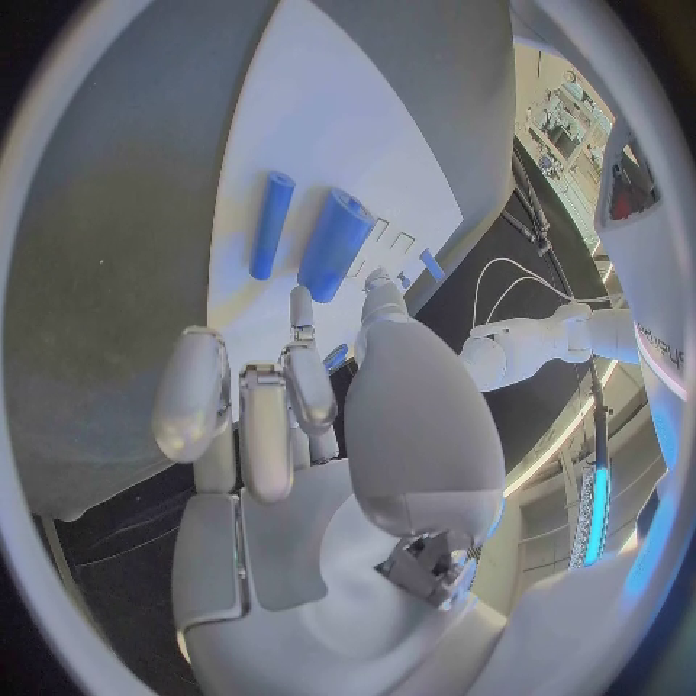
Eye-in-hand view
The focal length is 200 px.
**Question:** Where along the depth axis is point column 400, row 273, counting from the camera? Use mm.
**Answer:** 274

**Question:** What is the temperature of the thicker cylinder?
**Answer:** Cannot be determined from the photo

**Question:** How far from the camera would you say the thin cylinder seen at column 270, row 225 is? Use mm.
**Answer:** 85

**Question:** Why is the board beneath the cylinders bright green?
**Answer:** The board beneath the cylinders is not green; it is white.

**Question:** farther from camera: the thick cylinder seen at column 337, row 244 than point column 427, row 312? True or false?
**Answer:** False.

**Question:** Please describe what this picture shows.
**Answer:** A wide-angle view from a robot's wrist shows a pale mechanical hand reaching toward blue cylinders and smaller blue pieces on a white surface, with another robotic arm and a workspace in the background.

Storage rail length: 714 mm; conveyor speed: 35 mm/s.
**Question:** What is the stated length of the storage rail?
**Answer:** 714 mm

